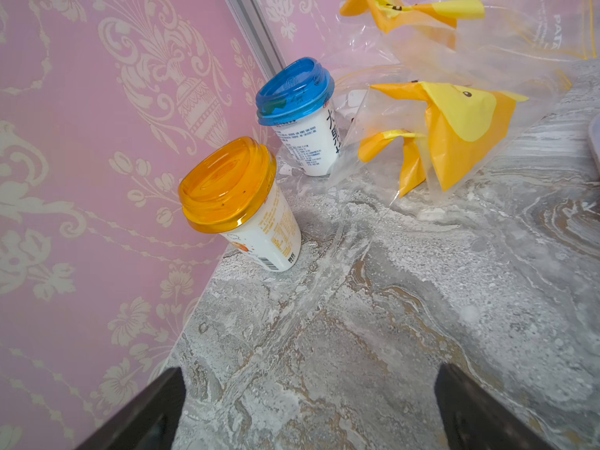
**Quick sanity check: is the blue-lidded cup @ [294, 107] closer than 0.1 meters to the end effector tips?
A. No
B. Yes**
A. No

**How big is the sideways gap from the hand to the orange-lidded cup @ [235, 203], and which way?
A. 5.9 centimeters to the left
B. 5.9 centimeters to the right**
A. 5.9 centimeters to the left

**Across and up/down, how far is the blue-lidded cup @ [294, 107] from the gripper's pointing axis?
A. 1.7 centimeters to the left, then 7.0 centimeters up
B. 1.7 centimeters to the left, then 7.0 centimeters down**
A. 1.7 centimeters to the left, then 7.0 centimeters up

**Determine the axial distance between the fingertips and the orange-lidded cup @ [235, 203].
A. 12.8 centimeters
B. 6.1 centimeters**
A. 12.8 centimeters

